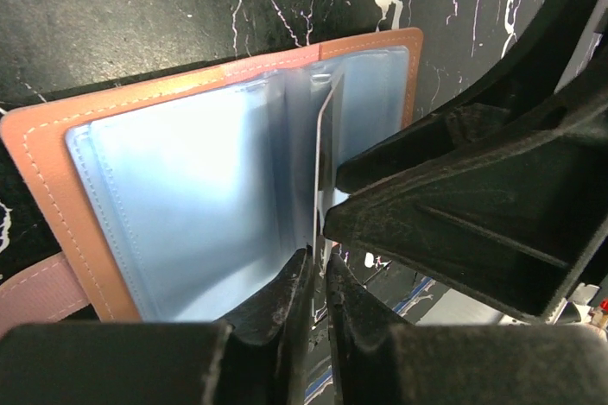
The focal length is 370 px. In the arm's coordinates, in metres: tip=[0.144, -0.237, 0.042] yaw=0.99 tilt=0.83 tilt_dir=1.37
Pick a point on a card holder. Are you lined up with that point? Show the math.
Card holder: at (196, 166)
Going straight down, the gripper lands at: (280, 230)
Offset right in the picture ≈ -0.031 m
Offset up in the picture ≈ 0.042 m
Picture right, in the arm's axes = (cos(yaw), sin(yaw)) = (cos(0.99), sin(0.99)) = (0.549, 0.836)
Picture up, in the arm's axes = (-sin(yaw), cos(yaw)) = (-0.836, 0.549)
Move = offset right × picture right + offset up × picture up = -0.031 × (0.549, 0.836) + 0.042 × (-0.836, 0.549) = (-0.052, -0.003) m
Goal = tip + move = (0.144, -0.237) + (-0.052, -0.003) = (0.092, -0.240) m
Length of the move = √((-0.052)² + (-0.003)²) = 0.052 m
Lined up (within 0.02 m)? 0.052 ≥ 0.02, so no
